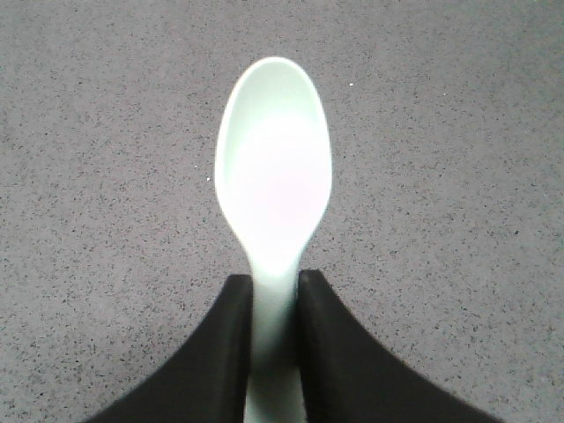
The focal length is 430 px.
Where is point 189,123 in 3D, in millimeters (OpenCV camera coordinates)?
(-86, -74, 469)

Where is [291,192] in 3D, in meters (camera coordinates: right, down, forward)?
(0.006, 0.000, 0.124)

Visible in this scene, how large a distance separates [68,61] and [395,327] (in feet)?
1.496

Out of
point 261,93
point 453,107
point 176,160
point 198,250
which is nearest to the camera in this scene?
point 261,93

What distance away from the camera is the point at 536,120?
1.667 ft

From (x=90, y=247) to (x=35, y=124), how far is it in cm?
16.3

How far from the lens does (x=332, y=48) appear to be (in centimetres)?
55.6

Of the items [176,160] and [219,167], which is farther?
[176,160]

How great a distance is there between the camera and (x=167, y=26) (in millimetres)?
556

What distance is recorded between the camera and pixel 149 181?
0.425 m

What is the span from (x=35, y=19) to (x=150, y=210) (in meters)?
0.325

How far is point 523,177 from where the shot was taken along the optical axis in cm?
46.0

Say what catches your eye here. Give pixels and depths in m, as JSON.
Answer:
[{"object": "mint-green spoon", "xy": [274, 168], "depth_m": 0.125}]

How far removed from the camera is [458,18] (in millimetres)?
608

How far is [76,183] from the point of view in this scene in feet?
1.376

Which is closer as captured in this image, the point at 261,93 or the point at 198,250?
the point at 261,93

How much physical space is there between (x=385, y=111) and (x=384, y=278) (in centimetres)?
20.7

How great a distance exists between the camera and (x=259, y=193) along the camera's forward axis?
0.125 meters
